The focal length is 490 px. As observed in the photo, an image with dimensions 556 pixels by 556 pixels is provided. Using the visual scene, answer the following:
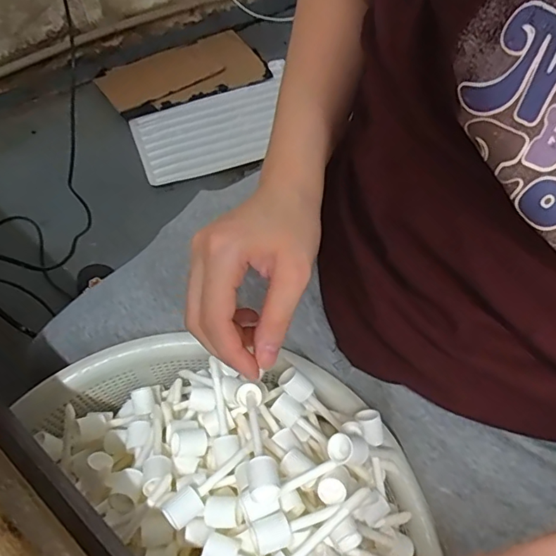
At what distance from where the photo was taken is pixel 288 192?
0.980 ft

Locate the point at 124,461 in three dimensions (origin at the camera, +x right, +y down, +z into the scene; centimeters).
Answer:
(-12.0, 14.3, 38.5)

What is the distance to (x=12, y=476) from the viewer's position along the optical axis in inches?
9.00

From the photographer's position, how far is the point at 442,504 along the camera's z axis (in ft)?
1.074

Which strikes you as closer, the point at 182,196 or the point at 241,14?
the point at 182,196

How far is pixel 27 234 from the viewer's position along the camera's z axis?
1147mm

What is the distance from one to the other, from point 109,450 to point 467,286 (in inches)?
11.45

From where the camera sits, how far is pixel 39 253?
111.9 cm

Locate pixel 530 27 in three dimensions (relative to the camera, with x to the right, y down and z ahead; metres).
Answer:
(0.092, -0.092, 0.180)

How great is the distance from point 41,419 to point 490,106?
383mm

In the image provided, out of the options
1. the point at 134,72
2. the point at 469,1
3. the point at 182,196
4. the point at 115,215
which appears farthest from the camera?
the point at 134,72

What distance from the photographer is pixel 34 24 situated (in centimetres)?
121.1

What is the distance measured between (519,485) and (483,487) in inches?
0.85

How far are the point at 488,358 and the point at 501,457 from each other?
79mm

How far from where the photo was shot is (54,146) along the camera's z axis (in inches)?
48.50

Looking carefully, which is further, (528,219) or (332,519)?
(332,519)

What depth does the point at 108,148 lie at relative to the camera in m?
1.159

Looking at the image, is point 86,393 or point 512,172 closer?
point 512,172

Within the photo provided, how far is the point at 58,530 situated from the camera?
22.1cm

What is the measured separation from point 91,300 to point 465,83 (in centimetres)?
36.9

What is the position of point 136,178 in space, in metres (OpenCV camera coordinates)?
(-0.331, -0.233, 1.151)

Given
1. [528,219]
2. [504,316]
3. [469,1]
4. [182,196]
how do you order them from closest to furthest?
[469,1]
[528,219]
[504,316]
[182,196]

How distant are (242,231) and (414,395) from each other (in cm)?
16.6
